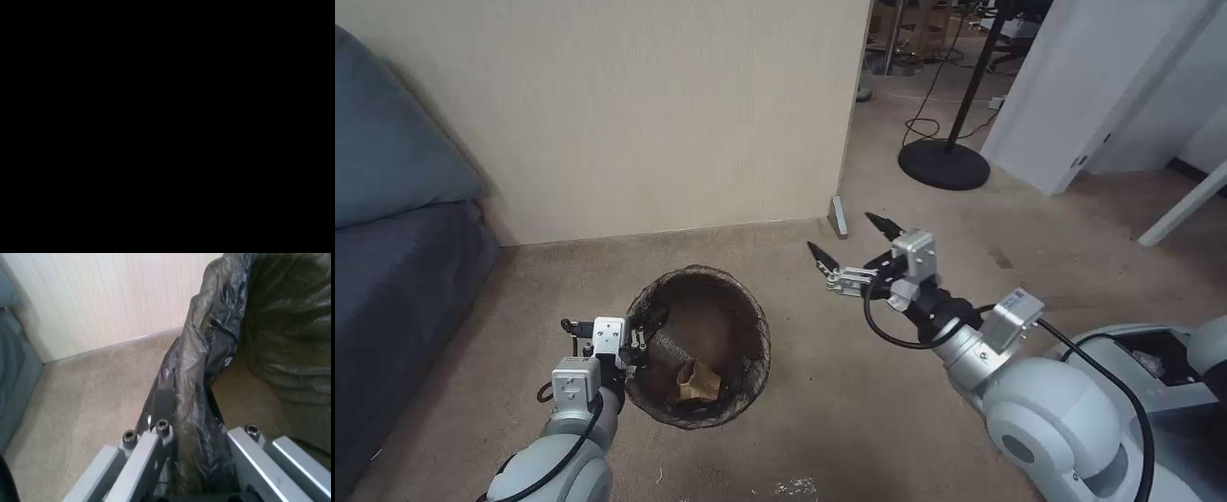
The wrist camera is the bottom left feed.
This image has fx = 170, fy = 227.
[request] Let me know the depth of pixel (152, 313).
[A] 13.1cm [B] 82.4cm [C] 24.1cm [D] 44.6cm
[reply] [B]
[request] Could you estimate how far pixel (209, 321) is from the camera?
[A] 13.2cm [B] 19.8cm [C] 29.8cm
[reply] [A]
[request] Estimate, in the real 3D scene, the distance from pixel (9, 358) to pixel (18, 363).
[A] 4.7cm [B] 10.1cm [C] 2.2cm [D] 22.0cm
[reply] [A]
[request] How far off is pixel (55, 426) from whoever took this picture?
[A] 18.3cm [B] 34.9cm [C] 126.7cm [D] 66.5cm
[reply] [D]
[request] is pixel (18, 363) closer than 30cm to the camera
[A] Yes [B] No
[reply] [B]
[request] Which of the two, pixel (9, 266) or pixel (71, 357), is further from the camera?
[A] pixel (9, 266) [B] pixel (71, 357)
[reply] [B]
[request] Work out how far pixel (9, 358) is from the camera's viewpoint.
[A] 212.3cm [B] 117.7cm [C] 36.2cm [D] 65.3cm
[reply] [D]
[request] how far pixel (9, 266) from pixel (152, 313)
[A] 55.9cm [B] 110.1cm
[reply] [A]
